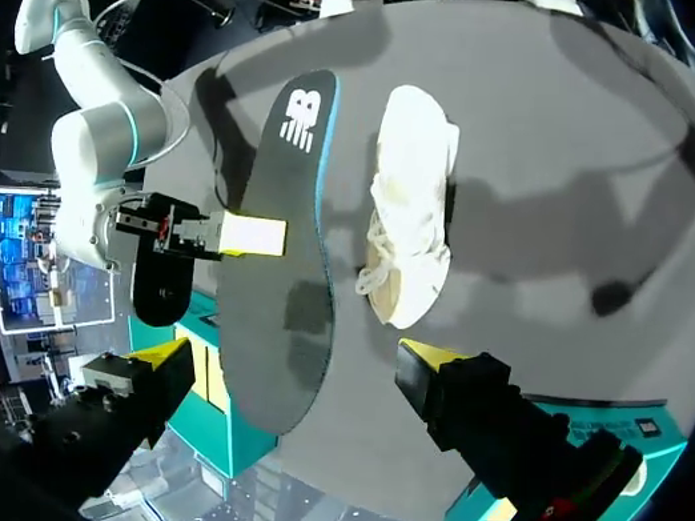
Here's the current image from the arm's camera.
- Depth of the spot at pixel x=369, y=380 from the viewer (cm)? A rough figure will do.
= 42
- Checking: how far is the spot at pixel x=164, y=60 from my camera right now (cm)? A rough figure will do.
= 155
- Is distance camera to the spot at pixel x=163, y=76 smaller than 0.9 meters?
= No
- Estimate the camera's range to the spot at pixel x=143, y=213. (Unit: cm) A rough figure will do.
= 16
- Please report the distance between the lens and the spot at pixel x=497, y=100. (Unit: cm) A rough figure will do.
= 31
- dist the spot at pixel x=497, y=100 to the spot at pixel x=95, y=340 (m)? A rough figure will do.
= 5.26
